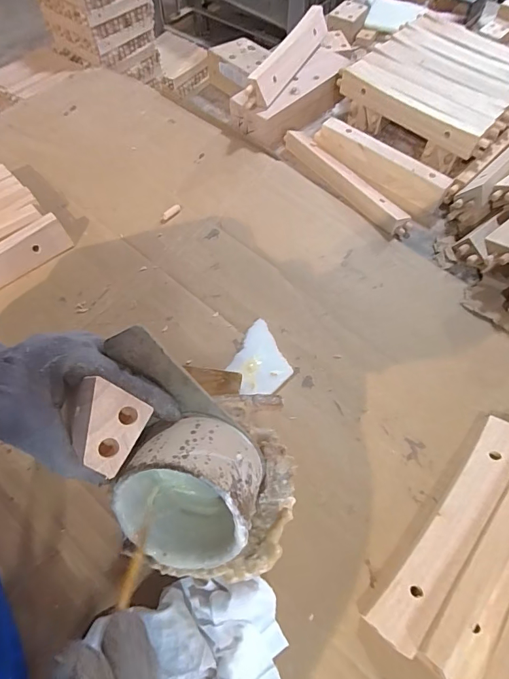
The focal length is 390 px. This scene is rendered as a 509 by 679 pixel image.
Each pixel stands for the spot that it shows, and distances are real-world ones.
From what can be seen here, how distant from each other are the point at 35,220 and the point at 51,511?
372mm

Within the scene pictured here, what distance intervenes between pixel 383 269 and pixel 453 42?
47.9cm

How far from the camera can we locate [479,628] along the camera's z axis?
1.115ft

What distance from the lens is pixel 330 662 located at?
347mm

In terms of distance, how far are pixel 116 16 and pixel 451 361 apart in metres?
1.45

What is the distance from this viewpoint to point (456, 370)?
0.48 m

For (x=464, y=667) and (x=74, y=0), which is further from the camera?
(x=74, y=0)

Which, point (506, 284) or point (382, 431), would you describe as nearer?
point (382, 431)

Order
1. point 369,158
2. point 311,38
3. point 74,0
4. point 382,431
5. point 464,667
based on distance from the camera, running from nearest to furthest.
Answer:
point 464,667 < point 382,431 < point 369,158 < point 311,38 < point 74,0

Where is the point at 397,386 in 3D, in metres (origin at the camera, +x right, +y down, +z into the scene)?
(0.172, 0.057, 0.475)

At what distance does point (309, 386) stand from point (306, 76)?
0.55m

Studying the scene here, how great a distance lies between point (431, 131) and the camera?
61.3 cm

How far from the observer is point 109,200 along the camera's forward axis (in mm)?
614

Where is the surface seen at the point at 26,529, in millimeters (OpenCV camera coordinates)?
(-225, 188, 389)

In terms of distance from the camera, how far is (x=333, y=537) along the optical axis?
394mm

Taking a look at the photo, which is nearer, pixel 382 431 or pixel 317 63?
pixel 382 431

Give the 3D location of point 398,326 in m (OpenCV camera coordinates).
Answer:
(0.186, -0.017, 0.510)

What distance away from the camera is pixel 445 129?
0.60 m

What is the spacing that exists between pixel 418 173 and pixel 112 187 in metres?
0.47

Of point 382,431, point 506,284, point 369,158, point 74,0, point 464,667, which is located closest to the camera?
point 464,667

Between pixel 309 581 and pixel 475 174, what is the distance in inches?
23.50

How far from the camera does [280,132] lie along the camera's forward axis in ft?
2.16

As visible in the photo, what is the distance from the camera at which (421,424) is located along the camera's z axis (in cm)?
45.5
